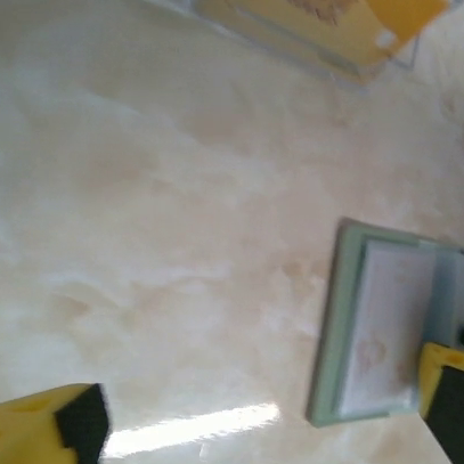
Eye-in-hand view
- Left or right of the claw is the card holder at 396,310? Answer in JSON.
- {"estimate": "right"}
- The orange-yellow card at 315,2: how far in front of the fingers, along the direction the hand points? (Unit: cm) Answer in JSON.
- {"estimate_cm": 13.0}
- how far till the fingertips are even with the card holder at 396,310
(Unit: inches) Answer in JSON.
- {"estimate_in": 5.4}
